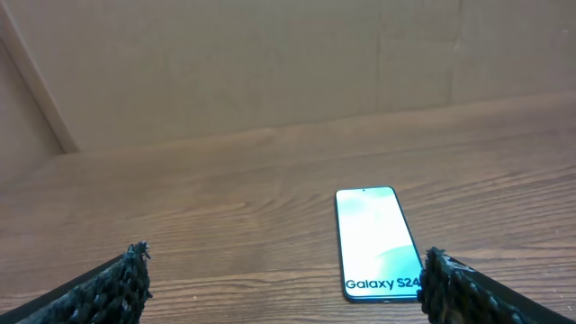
The TCP must translate sideways to align with the phone, by 89 millimetres to the right.
The gripper's remaining advance to be level with the phone is 137 millimetres.
